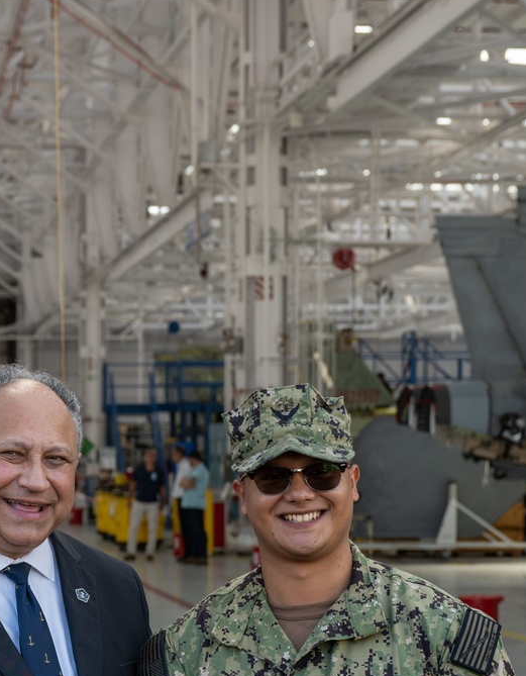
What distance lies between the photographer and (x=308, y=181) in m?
23.8

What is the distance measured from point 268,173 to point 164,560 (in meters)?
6.25

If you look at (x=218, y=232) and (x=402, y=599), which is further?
(x=218, y=232)

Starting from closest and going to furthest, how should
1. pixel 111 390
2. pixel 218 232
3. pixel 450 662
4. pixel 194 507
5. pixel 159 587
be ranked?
pixel 450 662 < pixel 159 587 < pixel 194 507 < pixel 218 232 < pixel 111 390

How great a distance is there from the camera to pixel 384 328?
2191 inches

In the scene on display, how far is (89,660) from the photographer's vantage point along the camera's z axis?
102 inches

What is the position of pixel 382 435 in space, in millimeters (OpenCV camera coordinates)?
(1900, 1550, 22685)

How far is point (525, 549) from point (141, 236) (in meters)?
10.7

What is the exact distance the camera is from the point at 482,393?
61.4 feet

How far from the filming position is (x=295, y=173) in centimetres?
2040

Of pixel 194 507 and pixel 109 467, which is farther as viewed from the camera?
pixel 109 467

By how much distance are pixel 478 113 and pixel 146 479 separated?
791cm

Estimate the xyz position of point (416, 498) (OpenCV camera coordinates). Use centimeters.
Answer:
(248, 259, 2290)

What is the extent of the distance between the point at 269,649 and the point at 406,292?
4812 centimetres

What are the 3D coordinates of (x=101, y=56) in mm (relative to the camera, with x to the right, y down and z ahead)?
(-3138, -5443, 27853)

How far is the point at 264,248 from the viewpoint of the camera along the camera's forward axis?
19266 millimetres

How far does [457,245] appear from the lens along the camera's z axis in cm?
1836

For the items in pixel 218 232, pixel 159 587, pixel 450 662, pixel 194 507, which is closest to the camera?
pixel 450 662

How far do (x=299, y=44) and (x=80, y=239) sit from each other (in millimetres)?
20004

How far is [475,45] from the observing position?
15.5 meters

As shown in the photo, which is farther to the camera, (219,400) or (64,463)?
(219,400)

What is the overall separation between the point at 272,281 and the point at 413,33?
5727 mm

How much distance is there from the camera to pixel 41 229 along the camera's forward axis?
4105 centimetres
